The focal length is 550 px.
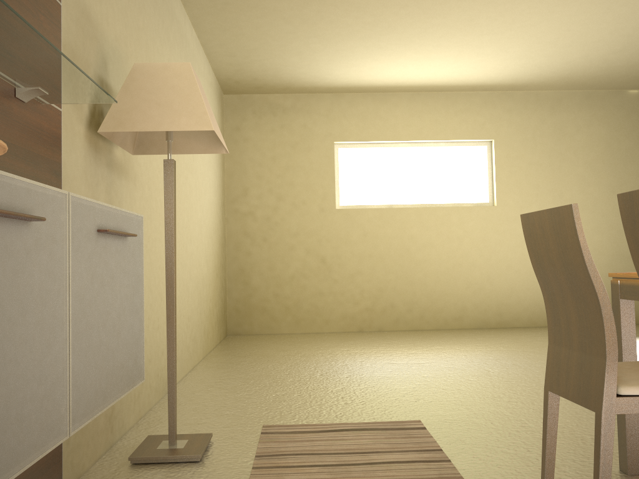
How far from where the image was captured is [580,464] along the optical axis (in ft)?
7.49

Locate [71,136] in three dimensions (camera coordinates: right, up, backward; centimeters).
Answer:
(-101, 42, -225)

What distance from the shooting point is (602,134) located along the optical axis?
23.1ft

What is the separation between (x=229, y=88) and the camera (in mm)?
6668

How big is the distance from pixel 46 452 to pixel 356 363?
12.2 ft

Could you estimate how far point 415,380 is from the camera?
400 cm

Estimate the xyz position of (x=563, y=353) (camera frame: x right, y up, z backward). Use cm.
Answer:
(83, -39, -188)

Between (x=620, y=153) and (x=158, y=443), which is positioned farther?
(x=620, y=153)

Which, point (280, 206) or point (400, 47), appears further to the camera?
point (280, 206)

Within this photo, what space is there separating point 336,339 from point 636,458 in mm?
4201

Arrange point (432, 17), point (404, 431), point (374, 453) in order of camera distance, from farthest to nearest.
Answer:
1. point (432, 17)
2. point (404, 431)
3. point (374, 453)

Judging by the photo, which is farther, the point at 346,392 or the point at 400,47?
the point at 400,47

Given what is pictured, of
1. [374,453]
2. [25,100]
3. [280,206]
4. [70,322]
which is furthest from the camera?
[280,206]

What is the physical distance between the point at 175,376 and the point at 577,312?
1736mm

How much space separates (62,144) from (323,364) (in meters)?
3.15

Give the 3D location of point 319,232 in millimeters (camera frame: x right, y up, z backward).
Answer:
(-4, 81, -6875)

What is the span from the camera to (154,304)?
3459 millimetres

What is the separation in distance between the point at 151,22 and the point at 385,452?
291 cm

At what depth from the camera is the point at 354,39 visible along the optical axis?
5.30m

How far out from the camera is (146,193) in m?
3.34

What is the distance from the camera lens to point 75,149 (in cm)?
228

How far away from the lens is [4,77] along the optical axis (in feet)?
5.36

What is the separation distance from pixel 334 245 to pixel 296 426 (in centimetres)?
409
